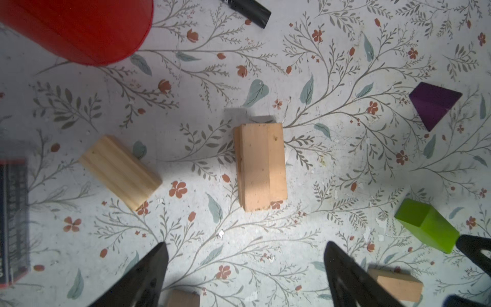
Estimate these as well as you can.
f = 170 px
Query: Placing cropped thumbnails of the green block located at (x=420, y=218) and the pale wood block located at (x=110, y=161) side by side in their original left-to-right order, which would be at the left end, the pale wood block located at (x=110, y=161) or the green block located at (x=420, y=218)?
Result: the pale wood block
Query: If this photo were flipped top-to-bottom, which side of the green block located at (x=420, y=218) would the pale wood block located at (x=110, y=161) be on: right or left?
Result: left
